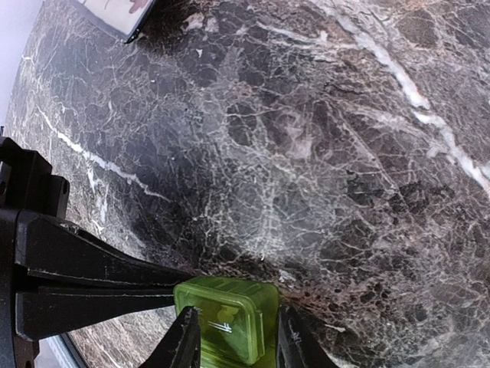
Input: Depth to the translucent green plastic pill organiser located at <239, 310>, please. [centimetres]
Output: 8.1 centimetres
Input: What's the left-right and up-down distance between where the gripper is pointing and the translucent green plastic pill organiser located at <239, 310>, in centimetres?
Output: 0.0 centimetres right and 1.5 centimetres up
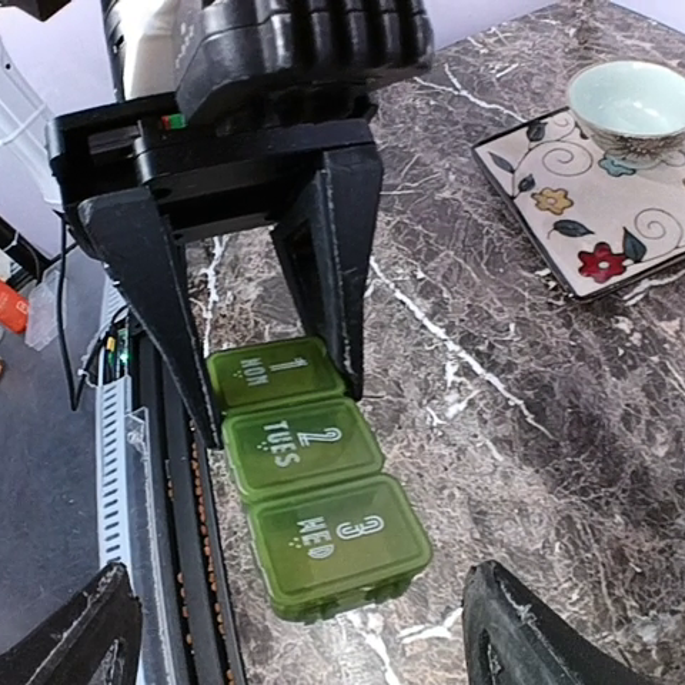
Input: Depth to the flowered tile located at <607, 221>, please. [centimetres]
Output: 32.5 centimetres
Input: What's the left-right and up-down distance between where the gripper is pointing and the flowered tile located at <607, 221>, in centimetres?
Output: 23.9 centimetres right and 3.3 centimetres up
